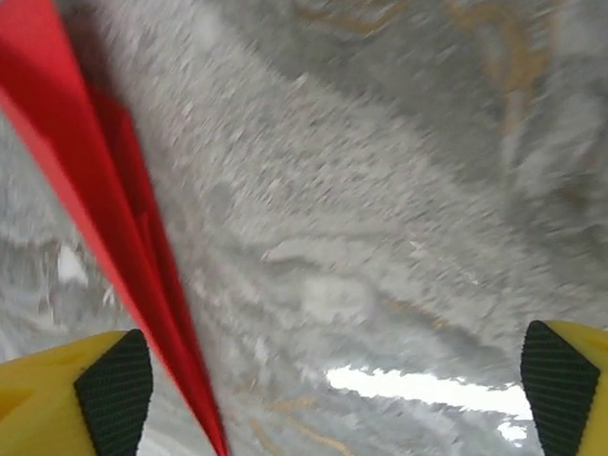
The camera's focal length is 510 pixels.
find the forward offset of the red paper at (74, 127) from the fingertips along the approach axis
Round it.
=> I'd say 0.10m.
do i go right to grab the red paper? Return a boolean.
=> False
